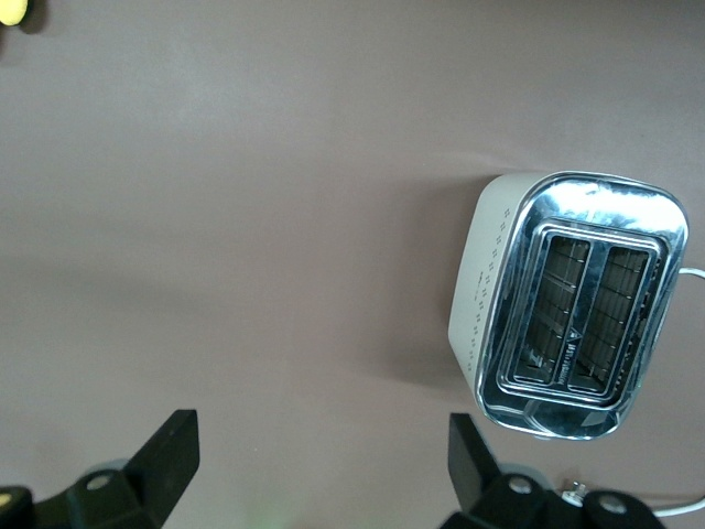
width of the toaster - 21.2 cm
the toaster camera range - 38.9 cm
